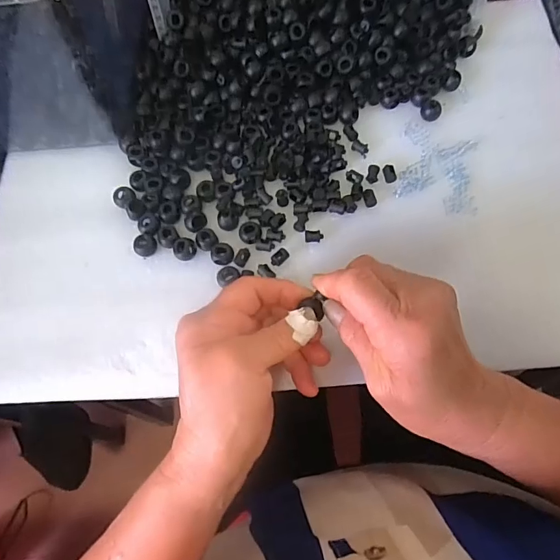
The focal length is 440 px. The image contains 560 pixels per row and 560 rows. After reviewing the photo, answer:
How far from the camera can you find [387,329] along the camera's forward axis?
226mm

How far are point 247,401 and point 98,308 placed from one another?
0.16 meters

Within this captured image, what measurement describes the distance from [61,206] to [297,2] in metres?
0.27

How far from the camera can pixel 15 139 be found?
400 millimetres

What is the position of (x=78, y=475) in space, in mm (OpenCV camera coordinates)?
(-382, 372, 838)

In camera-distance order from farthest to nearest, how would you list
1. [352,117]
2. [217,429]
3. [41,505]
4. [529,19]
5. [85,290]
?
1. [41,505]
2. [529,19]
3. [352,117]
4. [85,290]
5. [217,429]

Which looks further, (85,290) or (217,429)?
(85,290)

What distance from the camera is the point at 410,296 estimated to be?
0.23m

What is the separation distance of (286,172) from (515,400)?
0.24 metres

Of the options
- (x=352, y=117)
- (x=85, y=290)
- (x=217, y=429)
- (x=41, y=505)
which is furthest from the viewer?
(x=41, y=505)

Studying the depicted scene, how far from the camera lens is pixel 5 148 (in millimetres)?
401

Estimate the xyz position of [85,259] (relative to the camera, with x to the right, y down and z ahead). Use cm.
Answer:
(-15.2, -1.5, 35.1)

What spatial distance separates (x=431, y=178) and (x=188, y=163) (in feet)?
0.67

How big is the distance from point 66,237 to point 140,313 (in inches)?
3.54

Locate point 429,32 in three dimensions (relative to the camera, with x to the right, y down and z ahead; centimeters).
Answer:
(13.5, -22.2, 39.6)

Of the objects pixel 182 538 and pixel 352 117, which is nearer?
pixel 182 538

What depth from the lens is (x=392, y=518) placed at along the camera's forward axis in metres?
0.27

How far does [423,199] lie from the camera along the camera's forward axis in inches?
14.00

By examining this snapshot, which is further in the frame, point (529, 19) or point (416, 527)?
point (529, 19)

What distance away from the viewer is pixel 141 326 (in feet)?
1.09

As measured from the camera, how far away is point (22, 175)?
38.3 centimetres

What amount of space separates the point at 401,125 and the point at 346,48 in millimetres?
84

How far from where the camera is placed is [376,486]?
0.992ft
